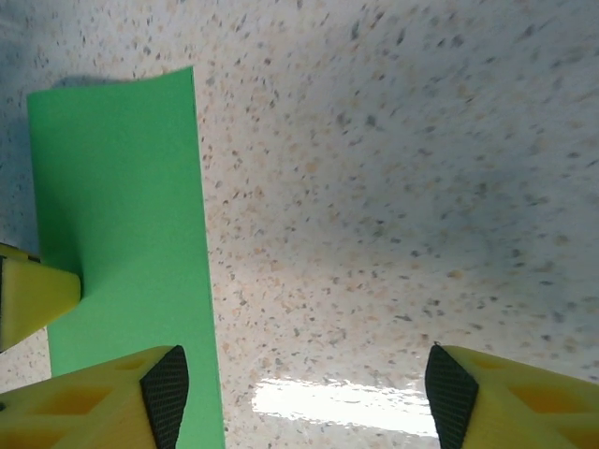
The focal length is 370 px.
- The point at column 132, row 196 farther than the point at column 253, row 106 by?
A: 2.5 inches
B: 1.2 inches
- B
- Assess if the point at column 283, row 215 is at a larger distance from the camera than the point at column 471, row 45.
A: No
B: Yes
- B
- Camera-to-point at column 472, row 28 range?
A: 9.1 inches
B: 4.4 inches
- B
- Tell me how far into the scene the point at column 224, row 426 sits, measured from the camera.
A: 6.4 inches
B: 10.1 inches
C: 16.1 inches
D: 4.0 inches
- A
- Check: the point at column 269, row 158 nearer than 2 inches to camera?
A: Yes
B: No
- B
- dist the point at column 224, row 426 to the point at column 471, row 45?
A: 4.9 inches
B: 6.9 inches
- B
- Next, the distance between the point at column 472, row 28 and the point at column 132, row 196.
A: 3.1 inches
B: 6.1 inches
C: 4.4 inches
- B
